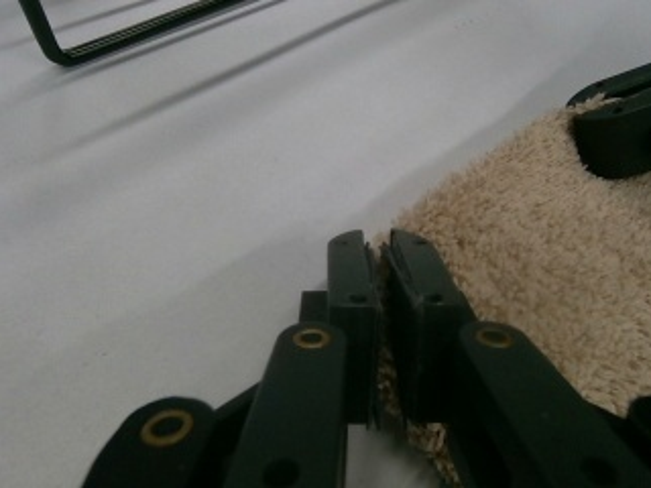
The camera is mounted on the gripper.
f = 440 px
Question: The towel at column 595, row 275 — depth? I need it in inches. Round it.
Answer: 4 in

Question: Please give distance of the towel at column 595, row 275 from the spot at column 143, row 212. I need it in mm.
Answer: 113 mm

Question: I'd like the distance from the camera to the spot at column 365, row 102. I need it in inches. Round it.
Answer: 6 in

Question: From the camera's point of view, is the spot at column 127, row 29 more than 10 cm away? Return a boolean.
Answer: true

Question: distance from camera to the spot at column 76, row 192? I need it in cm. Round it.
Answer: 11 cm

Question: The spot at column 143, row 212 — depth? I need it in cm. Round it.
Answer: 11 cm

